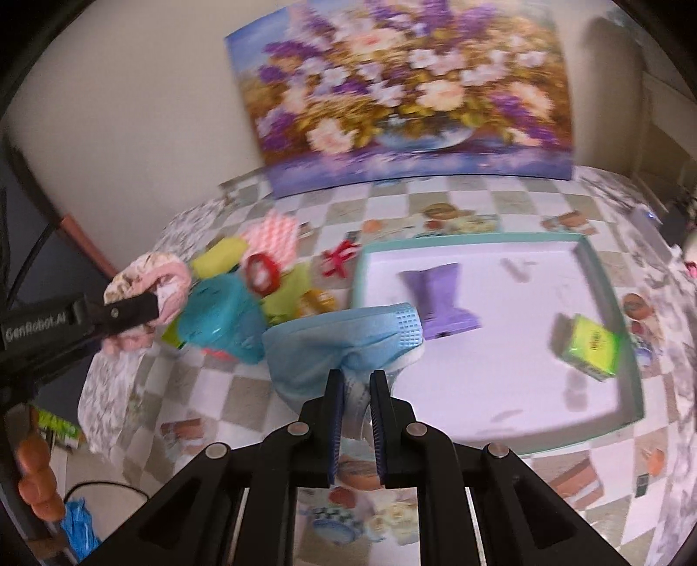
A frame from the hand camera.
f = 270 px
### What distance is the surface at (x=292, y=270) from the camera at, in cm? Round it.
36 cm

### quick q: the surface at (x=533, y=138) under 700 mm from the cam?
Yes

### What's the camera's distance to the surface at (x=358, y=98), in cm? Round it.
34 cm

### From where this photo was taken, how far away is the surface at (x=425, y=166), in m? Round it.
0.40 m

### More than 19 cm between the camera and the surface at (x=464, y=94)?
Yes

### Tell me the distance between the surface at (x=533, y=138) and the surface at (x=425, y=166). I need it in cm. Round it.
21 cm

